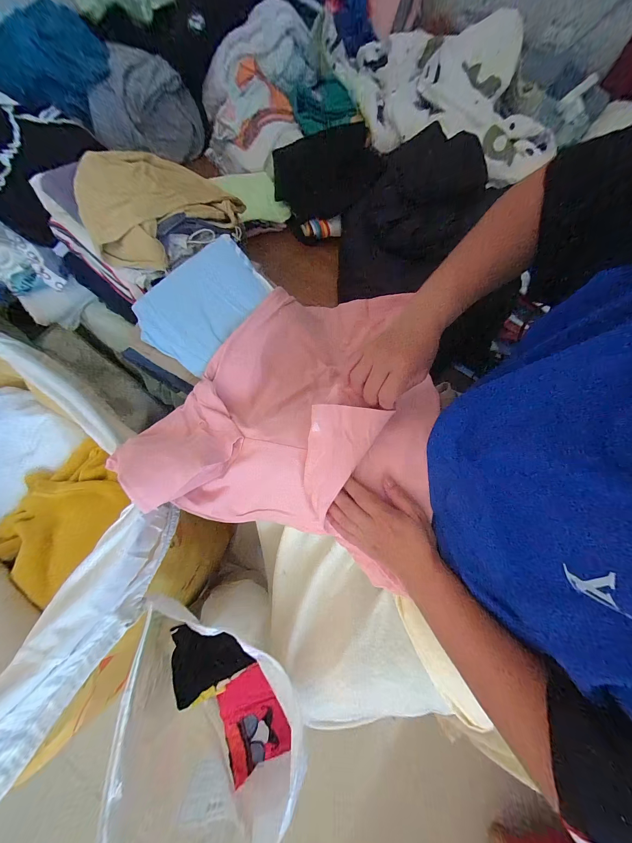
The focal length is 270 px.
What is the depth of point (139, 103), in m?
0.696
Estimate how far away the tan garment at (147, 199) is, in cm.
47.8
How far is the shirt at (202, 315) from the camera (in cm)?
45.2
